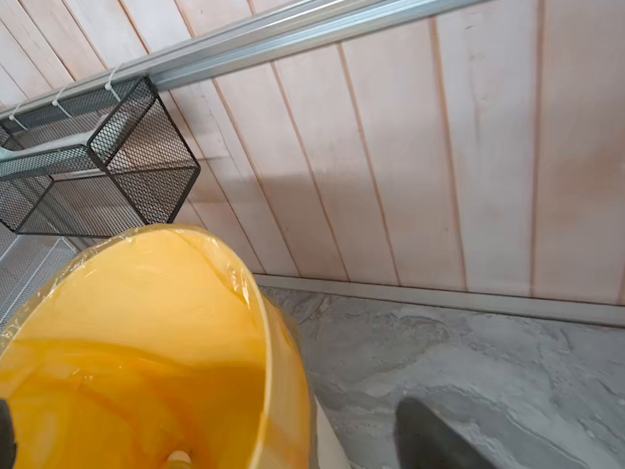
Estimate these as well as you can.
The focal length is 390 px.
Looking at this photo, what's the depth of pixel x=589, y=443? 445 mm
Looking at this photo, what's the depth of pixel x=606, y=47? 342 mm
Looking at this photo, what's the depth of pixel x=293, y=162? 490 mm
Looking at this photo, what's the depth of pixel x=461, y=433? 468 mm
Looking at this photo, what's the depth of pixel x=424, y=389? 500 mm
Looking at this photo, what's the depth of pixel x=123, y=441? 396 mm
